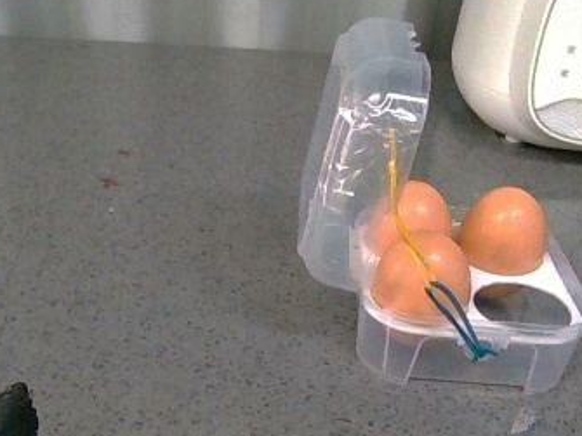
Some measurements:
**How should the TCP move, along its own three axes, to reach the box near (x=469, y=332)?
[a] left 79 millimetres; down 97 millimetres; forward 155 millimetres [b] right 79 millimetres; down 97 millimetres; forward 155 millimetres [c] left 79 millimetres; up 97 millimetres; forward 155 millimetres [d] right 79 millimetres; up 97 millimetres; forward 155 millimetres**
b

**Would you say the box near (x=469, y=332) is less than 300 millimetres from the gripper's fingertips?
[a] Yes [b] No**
a

